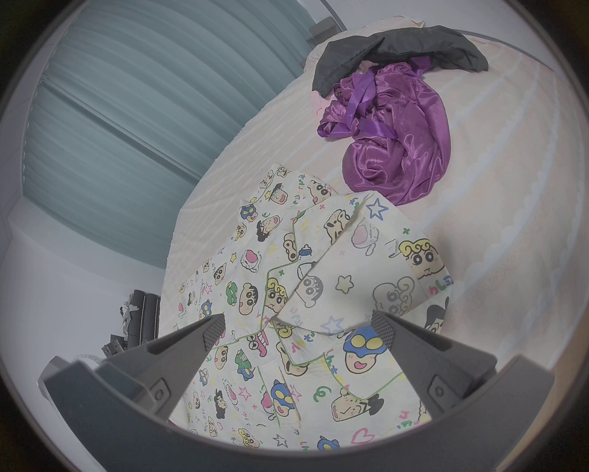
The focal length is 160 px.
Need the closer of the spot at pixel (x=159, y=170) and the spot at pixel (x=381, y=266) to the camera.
the spot at pixel (x=381, y=266)

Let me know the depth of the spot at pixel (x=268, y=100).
105.9 centimetres

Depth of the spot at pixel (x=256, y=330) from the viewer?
21.4 centimetres

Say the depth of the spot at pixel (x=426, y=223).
14.1 centimetres

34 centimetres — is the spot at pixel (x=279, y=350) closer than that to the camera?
yep

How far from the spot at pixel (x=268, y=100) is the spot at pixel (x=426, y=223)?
148.6 centimetres

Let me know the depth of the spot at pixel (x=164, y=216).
145.2 centimetres

